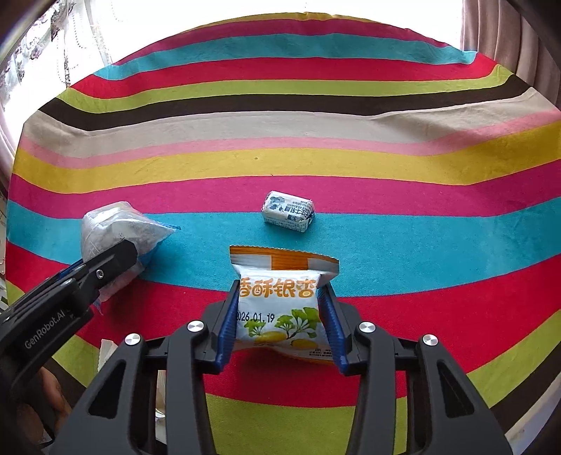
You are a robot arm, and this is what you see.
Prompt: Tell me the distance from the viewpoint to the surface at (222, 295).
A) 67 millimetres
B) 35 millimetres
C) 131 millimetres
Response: C

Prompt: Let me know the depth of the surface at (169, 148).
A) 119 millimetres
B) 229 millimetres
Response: B

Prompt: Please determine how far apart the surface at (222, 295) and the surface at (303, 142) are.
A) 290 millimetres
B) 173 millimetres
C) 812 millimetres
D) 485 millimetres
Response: B

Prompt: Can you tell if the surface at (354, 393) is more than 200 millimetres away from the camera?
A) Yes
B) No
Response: B

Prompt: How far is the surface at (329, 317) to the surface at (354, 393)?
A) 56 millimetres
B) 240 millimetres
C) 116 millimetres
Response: A

